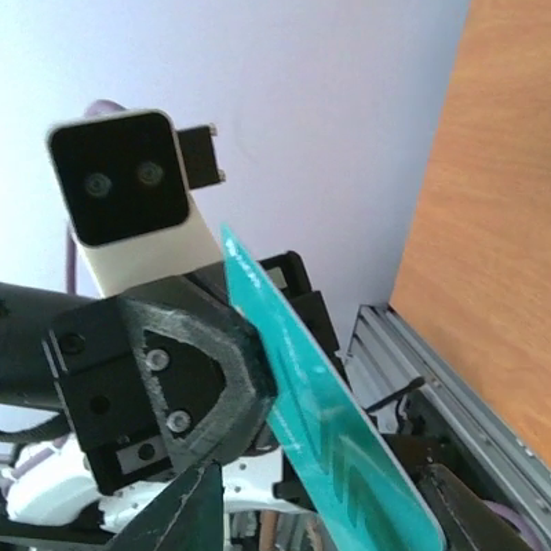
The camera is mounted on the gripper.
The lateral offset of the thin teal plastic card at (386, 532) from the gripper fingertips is 1.2 centimeters to the right.
